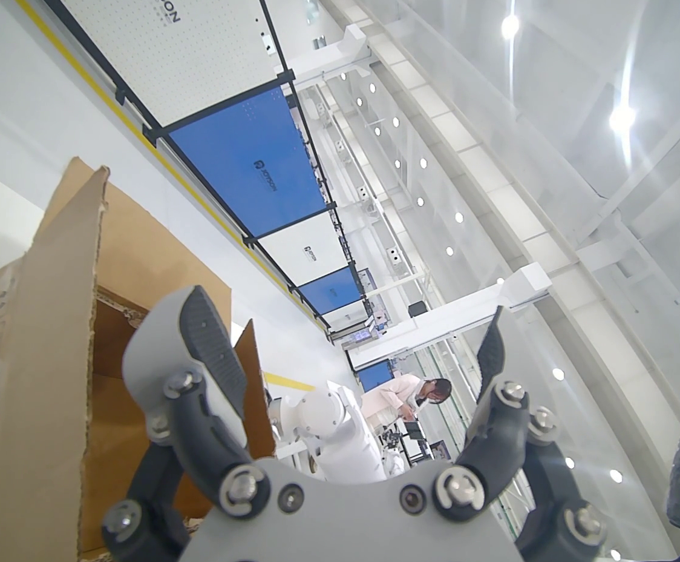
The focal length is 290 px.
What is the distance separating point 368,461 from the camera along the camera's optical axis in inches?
18.82

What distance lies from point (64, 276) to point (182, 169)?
2804mm

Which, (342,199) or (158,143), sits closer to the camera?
(158,143)

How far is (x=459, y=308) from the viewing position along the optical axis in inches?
208.12

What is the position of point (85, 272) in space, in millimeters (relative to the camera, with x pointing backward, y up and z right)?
(-146, 4, -129)

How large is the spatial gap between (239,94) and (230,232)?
4.307ft

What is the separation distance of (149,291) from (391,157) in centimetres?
802.1

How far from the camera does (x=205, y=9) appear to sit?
167.1 centimetres

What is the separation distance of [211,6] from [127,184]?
1.14 m

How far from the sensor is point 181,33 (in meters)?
1.74

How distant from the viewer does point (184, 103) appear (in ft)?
6.78

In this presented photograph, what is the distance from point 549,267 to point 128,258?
5.40m

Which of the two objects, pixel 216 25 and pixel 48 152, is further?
pixel 216 25

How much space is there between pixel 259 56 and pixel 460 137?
181.84 inches

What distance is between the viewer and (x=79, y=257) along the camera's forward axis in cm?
15.3

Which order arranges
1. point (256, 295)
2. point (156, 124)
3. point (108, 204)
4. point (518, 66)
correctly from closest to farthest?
1. point (108, 204)
2. point (156, 124)
3. point (256, 295)
4. point (518, 66)

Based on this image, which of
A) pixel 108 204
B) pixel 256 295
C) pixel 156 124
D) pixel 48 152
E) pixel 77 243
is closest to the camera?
pixel 77 243

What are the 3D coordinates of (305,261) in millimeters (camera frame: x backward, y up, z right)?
(-3990, 260, -455)

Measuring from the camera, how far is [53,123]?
4.375 ft

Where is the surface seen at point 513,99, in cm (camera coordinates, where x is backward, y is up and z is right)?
(-439.3, 286.8, 272.1)

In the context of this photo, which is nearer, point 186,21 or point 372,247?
point 186,21

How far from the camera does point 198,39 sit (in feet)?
5.86

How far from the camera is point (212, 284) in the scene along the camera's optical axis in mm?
481
